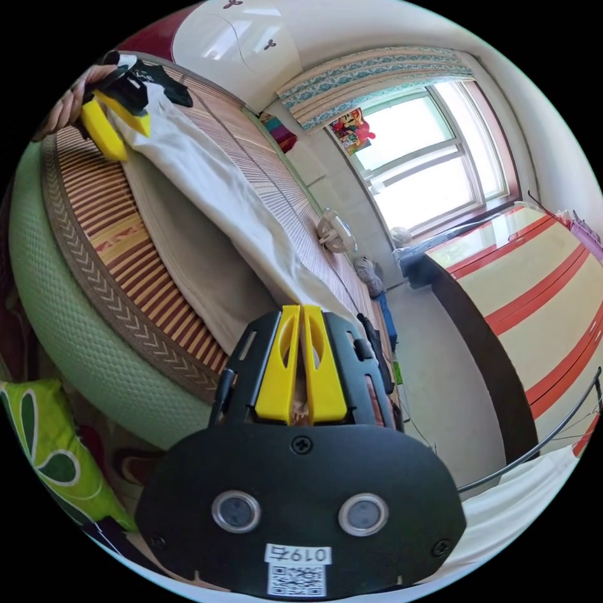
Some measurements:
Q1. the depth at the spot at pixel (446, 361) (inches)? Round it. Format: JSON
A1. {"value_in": 48}

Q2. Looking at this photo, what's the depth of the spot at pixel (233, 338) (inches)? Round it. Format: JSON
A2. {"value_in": 10}

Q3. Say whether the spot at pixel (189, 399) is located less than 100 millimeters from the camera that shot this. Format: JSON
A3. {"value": false}

